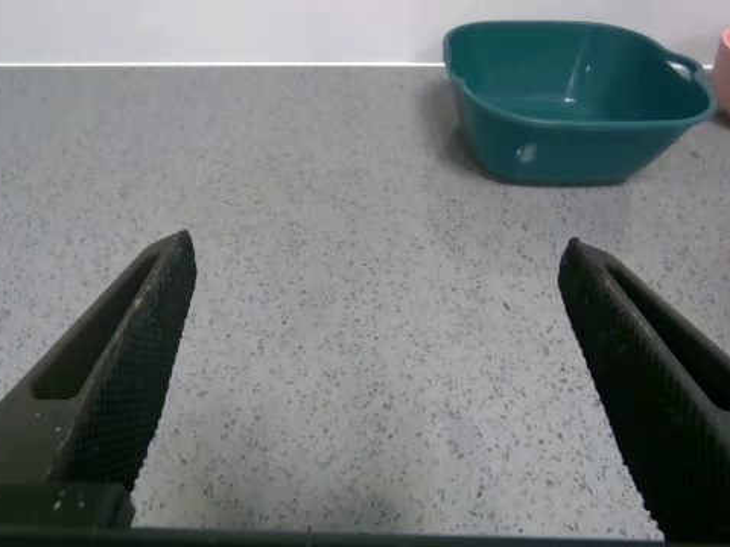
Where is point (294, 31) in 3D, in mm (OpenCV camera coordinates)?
(-86, -292, 584)

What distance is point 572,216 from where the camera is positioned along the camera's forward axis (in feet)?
1.398

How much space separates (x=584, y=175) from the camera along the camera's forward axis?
0.440m

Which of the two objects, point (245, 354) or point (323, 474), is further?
point (245, 354)

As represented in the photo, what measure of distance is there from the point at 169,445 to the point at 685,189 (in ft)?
1.558

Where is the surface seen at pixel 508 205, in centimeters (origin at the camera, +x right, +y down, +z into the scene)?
(12.3, -5.8, 43.0)

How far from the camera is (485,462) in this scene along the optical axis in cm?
27.2

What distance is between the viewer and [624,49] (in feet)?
1.652

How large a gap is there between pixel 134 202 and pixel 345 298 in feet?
0.690

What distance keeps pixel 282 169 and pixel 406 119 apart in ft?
0.514

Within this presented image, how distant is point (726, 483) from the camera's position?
0.235 ft

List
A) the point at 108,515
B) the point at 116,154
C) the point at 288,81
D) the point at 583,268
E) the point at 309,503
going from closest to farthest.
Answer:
the point at 108,515 < the point at 583,268 < the point at 309,503 < the point at 116,154 < the point at 288,81

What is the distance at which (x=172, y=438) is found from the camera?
0.270m

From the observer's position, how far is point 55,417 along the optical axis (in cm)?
6.8

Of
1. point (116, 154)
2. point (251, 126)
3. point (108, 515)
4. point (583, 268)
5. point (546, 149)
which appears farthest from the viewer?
point (251, 126)

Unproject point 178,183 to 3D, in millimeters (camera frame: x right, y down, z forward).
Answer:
(-168, -82, 432)

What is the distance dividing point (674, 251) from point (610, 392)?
36.0 centimetres

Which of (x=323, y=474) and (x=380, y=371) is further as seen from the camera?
(x=380, y=371)

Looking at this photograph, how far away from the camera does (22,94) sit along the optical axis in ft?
1.754

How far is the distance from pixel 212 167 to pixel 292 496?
1.020ft

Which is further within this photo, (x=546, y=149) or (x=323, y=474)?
(x=546, y=149)

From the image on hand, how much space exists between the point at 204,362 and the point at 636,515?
25.3 centimetres

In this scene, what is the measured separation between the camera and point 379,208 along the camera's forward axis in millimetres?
421
